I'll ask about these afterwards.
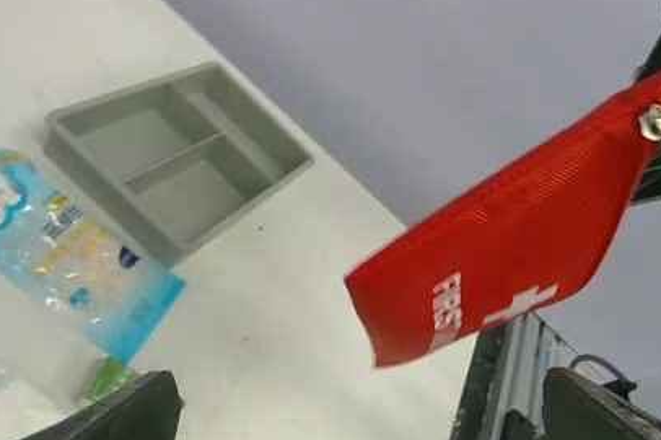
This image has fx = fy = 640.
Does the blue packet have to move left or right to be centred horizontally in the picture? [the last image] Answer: right
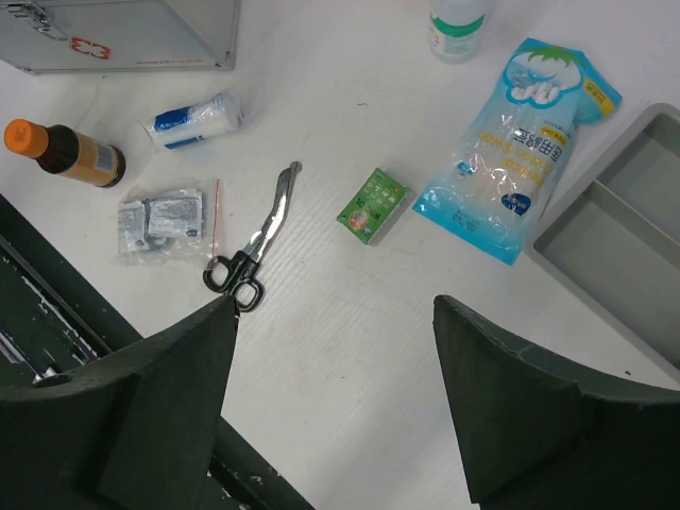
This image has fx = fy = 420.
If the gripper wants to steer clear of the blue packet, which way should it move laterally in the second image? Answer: left
